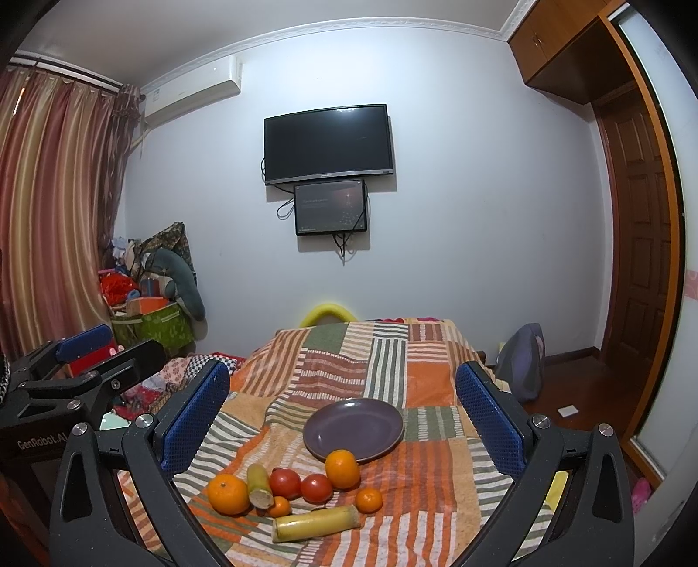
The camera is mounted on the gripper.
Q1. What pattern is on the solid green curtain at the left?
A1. It isn't solid green; it has reddish and gold stripes.

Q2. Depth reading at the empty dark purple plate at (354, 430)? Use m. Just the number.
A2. 0.48

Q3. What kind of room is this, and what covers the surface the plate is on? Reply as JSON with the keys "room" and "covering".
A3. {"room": "a room in a home", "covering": "patchwork-patterned cloth"}

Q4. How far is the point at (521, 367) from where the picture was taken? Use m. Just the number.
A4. 1.22

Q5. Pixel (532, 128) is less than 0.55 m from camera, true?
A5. No.

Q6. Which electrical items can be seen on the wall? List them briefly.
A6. An air conditioner and two dark screens, one above the other

